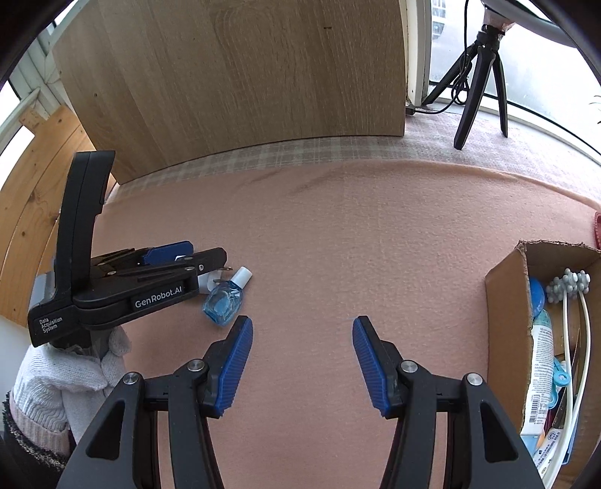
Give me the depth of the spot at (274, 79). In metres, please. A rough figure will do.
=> About 0.22 metres
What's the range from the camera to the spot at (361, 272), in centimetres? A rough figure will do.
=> About 19 centimetres
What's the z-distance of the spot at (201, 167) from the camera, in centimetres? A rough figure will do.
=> About 31 centimetres
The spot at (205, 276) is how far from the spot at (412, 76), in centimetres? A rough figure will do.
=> About 41 centimetres
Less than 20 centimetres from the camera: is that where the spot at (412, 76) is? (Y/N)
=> N
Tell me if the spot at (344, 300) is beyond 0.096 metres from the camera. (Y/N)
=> Y
